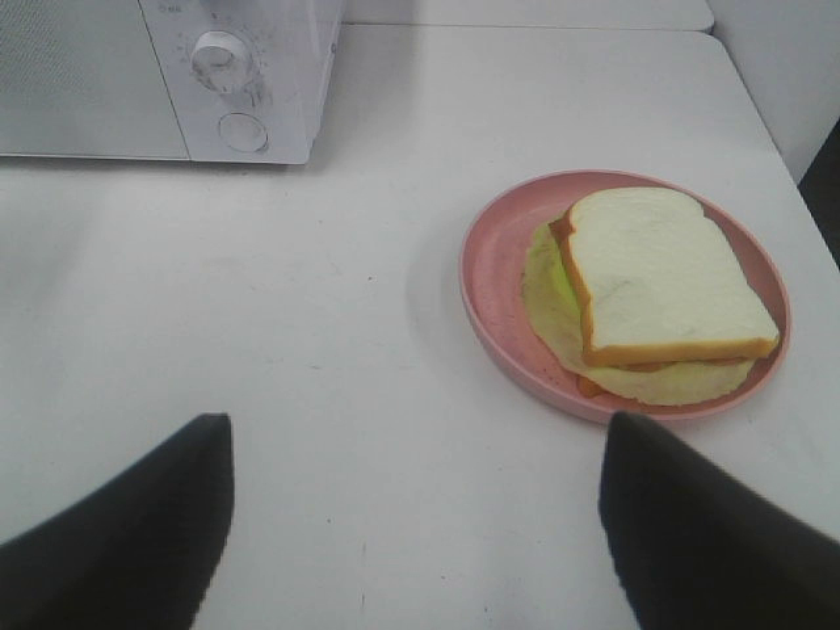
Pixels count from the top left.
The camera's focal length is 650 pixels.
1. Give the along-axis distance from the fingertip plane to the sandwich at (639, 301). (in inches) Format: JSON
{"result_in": 10.1}
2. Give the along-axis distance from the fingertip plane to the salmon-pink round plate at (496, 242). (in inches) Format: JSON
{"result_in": 13.8}
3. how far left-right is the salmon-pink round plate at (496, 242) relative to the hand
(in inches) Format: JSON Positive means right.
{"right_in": 2.5}
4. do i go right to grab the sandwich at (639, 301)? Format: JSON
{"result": true}
